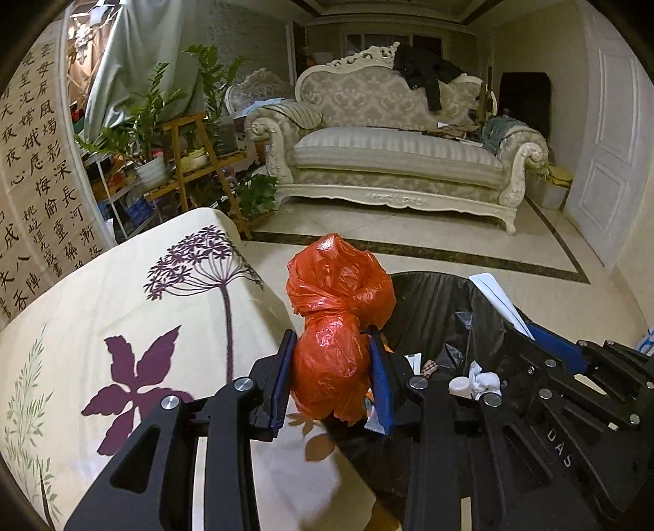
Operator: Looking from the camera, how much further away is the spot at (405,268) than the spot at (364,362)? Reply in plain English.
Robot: Measured from the camera, the spot at (405,268) sits behind the spot at (364,362) by 105.9 cm.
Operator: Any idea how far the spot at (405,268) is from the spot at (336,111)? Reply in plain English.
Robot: The segment joining the spot at (405,268) and the spot at (336,111) has a length of 135.6 cm.
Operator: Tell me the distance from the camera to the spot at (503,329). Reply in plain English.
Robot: Relative to the camera, the spot at (503,329) sits at a depth of 26.0 cm.
